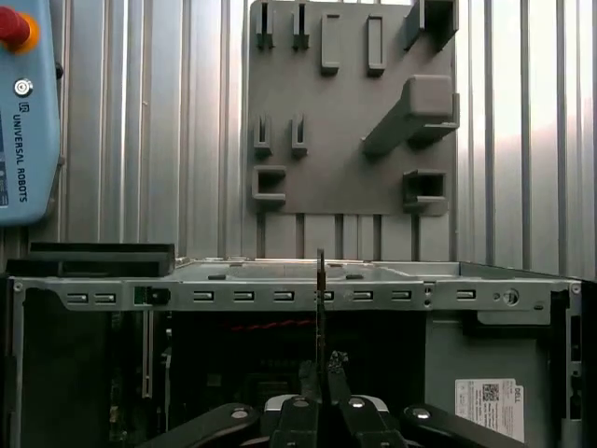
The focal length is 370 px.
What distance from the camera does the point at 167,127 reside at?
0.372 metres

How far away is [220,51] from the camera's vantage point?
0.375 m

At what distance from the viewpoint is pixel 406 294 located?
0.208 metres

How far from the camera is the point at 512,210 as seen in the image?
0.383 m

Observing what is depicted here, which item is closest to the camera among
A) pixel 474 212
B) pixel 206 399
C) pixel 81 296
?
pixel 81 296

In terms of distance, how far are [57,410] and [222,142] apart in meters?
0.266

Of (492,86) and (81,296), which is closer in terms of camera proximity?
(81,296)

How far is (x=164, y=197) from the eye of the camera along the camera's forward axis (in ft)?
1.216

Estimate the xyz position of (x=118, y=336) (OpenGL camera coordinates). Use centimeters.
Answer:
(-17.0, -10.3, -35.1)

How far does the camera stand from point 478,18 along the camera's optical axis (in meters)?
0.387

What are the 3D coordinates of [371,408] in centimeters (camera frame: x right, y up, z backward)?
(2.3, -5.5, -11.3)

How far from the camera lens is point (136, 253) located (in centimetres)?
23.3

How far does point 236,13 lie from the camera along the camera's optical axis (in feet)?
1.239

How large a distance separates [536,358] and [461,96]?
27.0cm

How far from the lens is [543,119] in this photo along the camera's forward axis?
387mm

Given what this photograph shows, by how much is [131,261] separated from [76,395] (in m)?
0.164

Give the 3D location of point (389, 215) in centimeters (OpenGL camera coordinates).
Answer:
(9.3, 1.4, -37.6)

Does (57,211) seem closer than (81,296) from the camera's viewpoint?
No

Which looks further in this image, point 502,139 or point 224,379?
point 502,139

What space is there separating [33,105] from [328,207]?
28.7cm

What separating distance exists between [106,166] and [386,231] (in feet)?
0.951

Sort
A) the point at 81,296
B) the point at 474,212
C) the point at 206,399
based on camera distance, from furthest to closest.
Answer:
1. the point at 474,212
2. the point at 206,399
3. the point at 81,296

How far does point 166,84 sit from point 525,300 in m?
0.362
